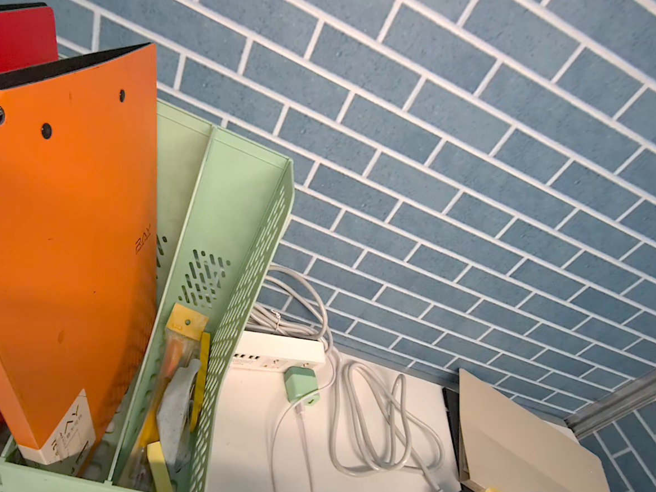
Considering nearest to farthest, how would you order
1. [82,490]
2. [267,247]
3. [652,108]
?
[82,490], [267,247], [652,108]

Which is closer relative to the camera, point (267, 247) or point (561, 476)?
point (267, 247)

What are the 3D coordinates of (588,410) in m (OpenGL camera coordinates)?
(0.519, -0.323, -0.850)

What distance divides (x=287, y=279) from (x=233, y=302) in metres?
0.157

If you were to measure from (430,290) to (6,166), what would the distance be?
1.886 feet

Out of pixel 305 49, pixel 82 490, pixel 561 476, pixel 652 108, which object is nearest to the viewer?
pixel 82 490

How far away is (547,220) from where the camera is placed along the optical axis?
1.931 ft

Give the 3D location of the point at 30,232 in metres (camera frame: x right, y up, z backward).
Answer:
(-0.178, 0.009, -0.198)

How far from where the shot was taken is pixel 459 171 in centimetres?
53.3

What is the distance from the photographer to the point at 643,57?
49.3cm

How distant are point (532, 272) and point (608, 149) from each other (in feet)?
0.567

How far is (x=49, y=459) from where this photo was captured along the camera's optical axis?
246mm

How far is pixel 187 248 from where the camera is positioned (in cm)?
43.6

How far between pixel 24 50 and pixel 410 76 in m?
0.373

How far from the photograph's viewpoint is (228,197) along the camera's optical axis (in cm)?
41.0

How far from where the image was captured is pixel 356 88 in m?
0.465

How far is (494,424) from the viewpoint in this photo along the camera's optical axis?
0.686 m

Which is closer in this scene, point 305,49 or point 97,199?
point 97,199

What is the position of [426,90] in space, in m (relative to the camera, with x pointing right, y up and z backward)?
(0.101, 0.157, -0.477)

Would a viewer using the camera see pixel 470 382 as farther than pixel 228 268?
Yes

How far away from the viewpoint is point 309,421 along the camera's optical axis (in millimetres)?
503

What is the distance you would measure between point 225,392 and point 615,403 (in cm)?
78.1

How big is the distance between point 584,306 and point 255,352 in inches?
21.24
